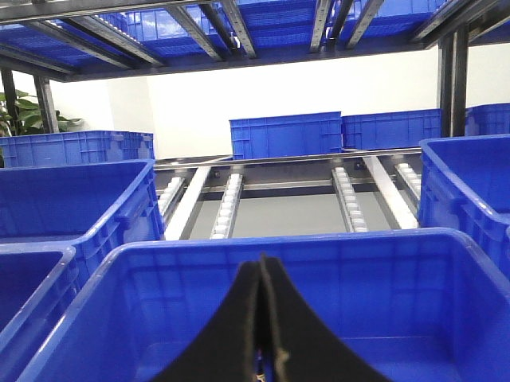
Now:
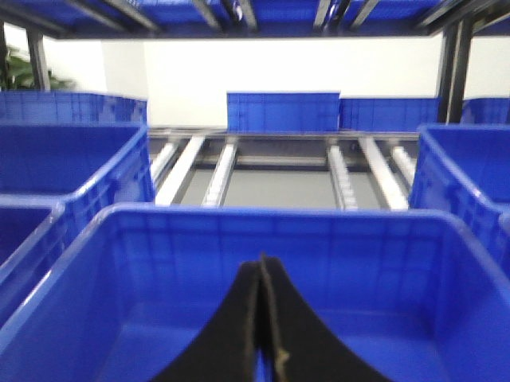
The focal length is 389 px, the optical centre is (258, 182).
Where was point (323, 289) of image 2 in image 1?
[336, 315]
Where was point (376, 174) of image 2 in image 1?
[383, 193]
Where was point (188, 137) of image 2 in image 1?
[194, 167]
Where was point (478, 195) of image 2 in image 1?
[485, 208]
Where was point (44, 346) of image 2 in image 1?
out of view
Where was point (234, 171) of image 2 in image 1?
[241, 200]
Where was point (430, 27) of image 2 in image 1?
[426, 40]
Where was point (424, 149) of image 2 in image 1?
[427, 163]
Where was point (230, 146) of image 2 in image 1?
[236, 174]
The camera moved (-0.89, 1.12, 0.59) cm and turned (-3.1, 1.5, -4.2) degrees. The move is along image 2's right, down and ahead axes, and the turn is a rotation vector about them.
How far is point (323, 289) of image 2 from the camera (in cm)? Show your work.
Same point in image 1: (336, 315)
Lens distortion: small
With the camera's turn undone = (336, 315) rotated by (3.1, -1.5, 4.2) degrees = (315, 296)
Shift in x = 315 - 323 = -8 px, too small to triangulate
Depth by eye ≈ 51.0 cm
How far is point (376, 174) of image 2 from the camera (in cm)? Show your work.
Same point in image 1: (383, 193)
Lens distortion: small
With the camera's turn undone = (383, 193) rotated by (3.1, -1.5, 4.2) degrees = (371, 181)
Shift in y = 181 - 174 = 7 px, too small to triangulate
Depth by eye ≈ 86.0 cm
